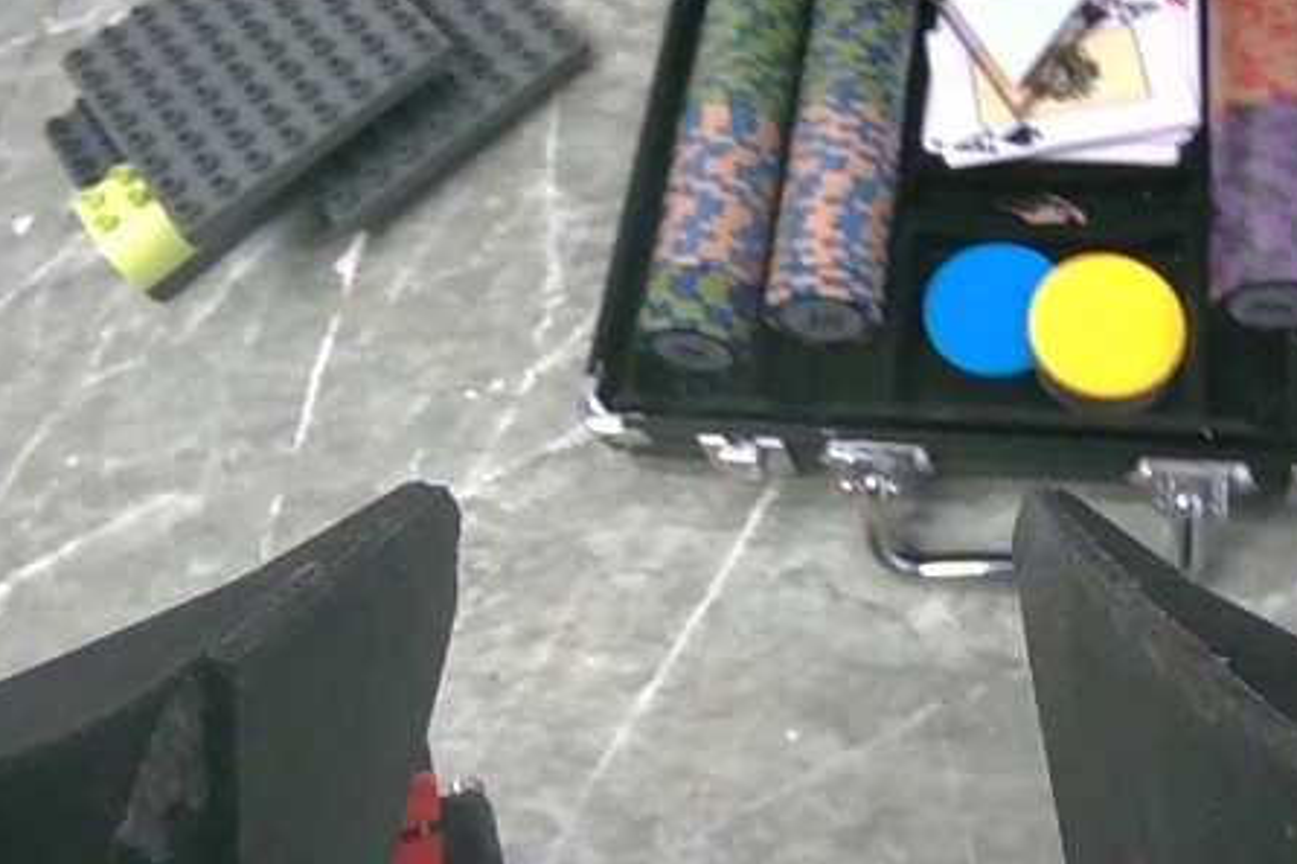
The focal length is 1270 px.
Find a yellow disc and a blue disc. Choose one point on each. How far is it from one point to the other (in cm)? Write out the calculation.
Yellow disc: pixel (1112, 338), depth ≈ 41.1 cm
Blue disc: pixel (990, 274), depth ≈ 44.0 cm
Offset across the image ≈ 4.2 cm
Depth offset = 44.0 - 41.1 = 2.9 cm
Total distance = √(offset across the image² + depth offset²) = √(4.2² + 2.9²) = 5.1 cm
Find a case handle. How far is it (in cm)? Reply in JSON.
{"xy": [879, 469], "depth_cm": 39.5}
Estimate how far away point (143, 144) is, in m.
0.503
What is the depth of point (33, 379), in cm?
53.2
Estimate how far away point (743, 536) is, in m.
0.431
